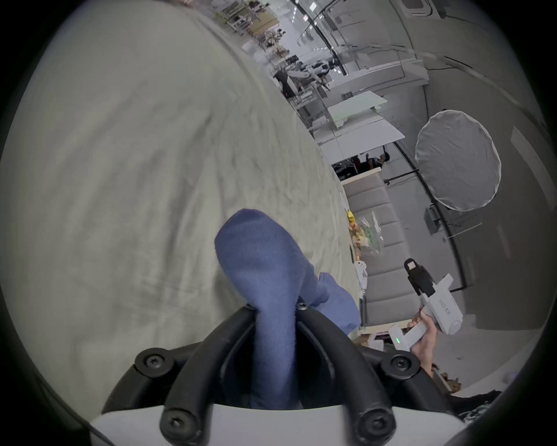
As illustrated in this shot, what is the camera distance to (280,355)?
0.07m

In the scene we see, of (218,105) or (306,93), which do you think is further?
(306,93)

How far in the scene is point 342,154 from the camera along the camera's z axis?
9.122 feet

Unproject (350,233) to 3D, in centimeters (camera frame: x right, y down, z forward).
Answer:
(43.7, 6.0, 94.7)

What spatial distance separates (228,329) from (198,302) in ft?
0.27

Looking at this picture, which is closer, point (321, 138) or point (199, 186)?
point (199, 186)

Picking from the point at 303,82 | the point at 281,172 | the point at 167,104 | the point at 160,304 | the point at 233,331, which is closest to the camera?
the point at 233,331

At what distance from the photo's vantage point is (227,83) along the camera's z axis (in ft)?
0.92

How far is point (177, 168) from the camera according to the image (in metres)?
0.15

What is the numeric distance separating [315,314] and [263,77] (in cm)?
84.3

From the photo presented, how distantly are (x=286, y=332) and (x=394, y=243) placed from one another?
1.11 m

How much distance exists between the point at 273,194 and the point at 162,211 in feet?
0.68

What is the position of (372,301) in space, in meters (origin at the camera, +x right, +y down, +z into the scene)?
(0.563, 0.470, 0.818)

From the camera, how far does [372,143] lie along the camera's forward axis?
7.971 ft

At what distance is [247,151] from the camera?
269 mm

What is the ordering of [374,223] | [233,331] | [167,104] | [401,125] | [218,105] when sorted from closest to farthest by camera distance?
[233,331] → [167,104] → [218,105] → [374,223] → [401,125]

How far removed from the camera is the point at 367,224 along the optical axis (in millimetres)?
871

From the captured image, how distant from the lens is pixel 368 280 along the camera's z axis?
0.90 meters

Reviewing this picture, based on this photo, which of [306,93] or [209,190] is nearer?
[209,190]

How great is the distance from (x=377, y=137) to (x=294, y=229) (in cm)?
319.1

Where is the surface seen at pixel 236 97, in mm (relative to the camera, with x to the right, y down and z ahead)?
(-95, -281, 294)

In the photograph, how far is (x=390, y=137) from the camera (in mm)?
2221

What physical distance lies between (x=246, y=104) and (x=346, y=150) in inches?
117.92
